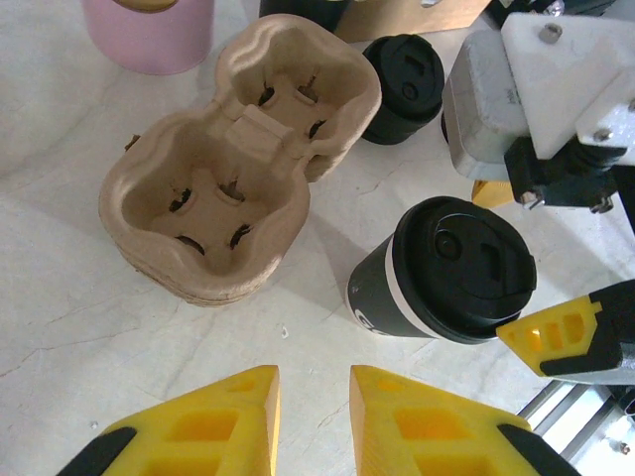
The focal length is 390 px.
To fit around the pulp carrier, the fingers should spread 99mm.
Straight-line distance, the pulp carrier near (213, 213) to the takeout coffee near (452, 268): 158mm.
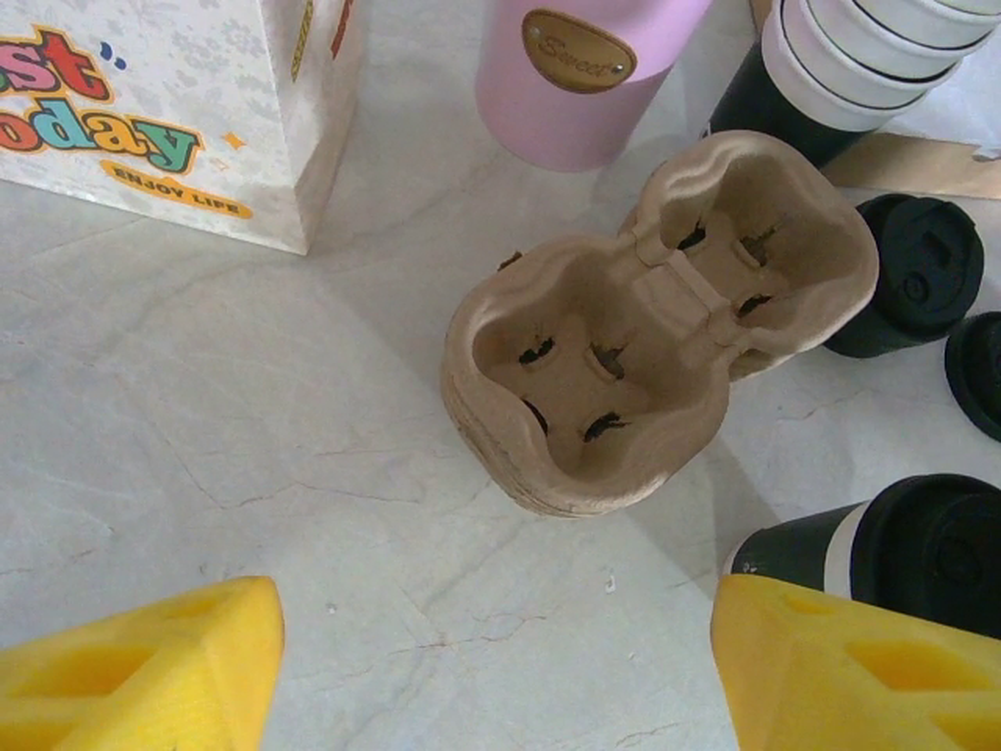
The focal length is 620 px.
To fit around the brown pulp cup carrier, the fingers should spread 96mm.
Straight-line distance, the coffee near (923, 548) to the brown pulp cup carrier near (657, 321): 125mm.
